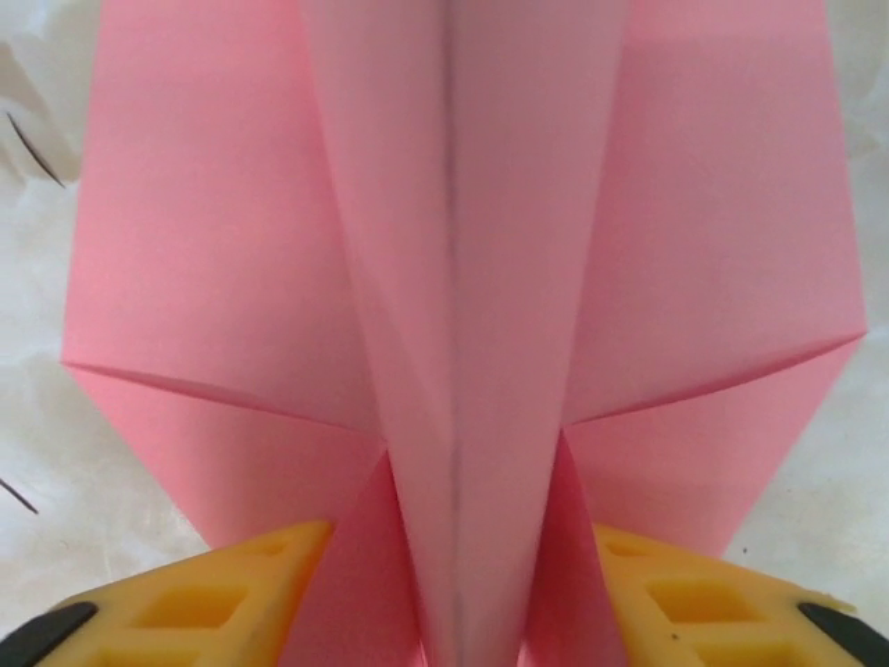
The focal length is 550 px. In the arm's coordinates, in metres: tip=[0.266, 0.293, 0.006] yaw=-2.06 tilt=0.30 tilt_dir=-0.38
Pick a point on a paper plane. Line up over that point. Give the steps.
Paper plane: pixel (459, 278)
Going straight down, the gripper lands at: (448, 545)
Gap right in the picture ≈ 0.002 m
Gap up in the picture ≈ 0.047 m
Picture right, in the arm's axes = (cos(yaw), sin(yaw)) = (cos(-2.06), sin(-2.06)) = (-0.470, -0.883)
Picture up, in the arm's axes = (-sin(yaw), cos(yaw)) = (0.883, -0.470)
Move = gap right × picture right + gap up × picture up = 0.002 × (-0.470, -0.883) + 0.047 × (0.883, -0.470) = (0.041, -0.024) m
Target = tip + move = (0.266, 0.293) + (0.041, -0.024) = (0.307, 0.269) m
Length of the move = √(0.041² + (-0.024)²) = 0.048 m
Lined up before the move (within 0.02 m)? 0.048 ≥ 0.02, so no
